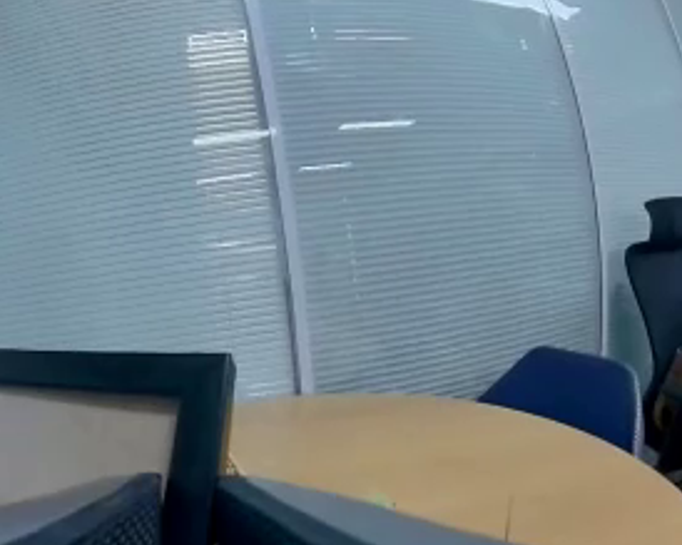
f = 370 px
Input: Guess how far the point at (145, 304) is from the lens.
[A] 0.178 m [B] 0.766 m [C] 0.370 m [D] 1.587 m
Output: [B]
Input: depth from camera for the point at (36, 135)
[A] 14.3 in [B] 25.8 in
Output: [B]
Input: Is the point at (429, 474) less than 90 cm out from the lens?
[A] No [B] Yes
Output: [B]
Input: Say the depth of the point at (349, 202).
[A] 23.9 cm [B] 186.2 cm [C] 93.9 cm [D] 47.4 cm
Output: [C]
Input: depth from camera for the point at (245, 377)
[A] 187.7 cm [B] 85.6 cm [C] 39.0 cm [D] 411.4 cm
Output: [B]
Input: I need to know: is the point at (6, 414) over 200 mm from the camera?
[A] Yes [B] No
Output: [B]
